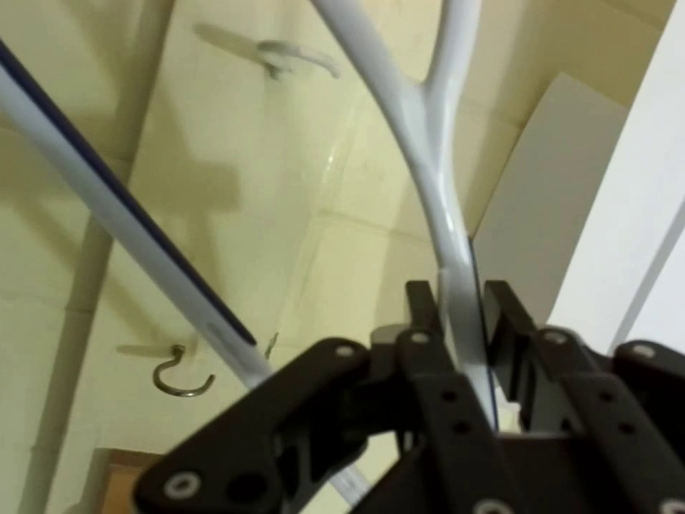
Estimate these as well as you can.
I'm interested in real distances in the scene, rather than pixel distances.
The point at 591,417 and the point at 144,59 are 25 centimeters apart.
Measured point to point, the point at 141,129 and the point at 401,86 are 15 centimeters apart.
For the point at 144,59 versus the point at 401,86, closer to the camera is the point at 401,86.
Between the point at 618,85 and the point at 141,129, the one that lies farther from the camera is the point at 618,85.
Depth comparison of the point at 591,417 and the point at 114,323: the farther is the point at 114,323.
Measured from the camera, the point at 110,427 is 27 centimeters away.
